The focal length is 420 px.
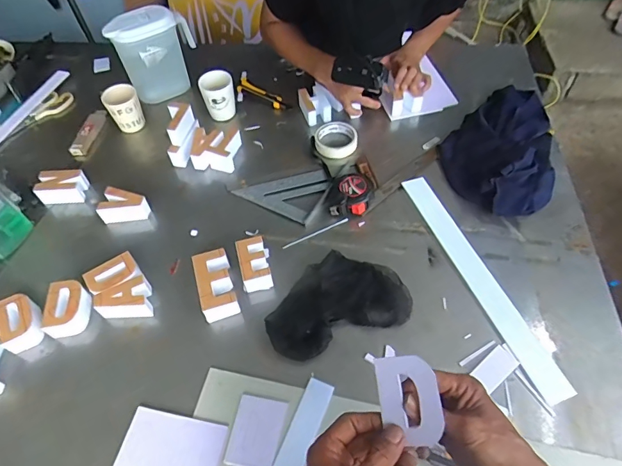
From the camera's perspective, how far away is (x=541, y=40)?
7.002ft

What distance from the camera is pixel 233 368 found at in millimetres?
657

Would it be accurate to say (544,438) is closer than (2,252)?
Yes

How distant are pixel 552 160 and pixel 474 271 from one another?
30.2cm

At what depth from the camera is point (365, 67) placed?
78.9 cm

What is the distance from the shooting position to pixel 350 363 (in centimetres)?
65.8

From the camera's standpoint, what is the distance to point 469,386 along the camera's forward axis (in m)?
0.411

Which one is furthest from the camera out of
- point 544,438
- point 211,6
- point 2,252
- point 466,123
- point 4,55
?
point 211,6

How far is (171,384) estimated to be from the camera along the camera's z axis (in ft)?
2.132

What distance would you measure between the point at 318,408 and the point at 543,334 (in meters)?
0.377

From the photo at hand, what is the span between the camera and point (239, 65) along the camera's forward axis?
109.9 centimetres

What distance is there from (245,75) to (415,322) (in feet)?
2.436

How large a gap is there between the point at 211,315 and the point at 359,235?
312 millimetres

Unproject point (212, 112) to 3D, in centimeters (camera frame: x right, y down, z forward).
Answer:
(-22.5, -27.5, 96.4)

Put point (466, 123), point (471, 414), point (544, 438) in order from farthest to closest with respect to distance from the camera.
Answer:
1. point (466, 123)
2. point (544, 438)
3. point (471, 414)

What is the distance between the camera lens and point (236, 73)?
43.60 inches

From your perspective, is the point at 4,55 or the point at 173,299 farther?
the point at 4,55

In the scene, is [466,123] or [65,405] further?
[466,123]

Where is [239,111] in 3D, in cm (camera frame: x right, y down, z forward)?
(-16.9, -29.0, 100.8)

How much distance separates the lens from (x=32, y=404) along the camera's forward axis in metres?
0.630

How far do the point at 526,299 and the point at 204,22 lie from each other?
161.5 centimetres

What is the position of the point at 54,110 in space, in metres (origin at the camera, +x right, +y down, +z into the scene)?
(-0.627, -0.300, 1.033)

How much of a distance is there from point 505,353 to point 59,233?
2.728ft
